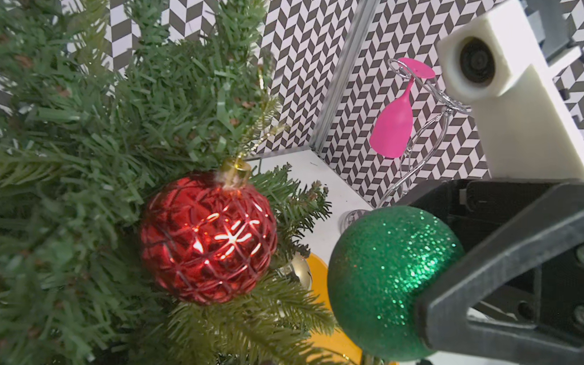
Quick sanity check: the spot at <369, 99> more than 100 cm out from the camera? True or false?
false

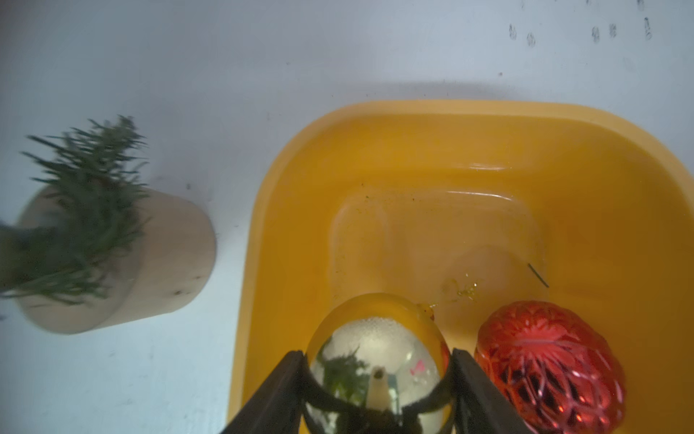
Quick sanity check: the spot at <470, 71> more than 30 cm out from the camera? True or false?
false

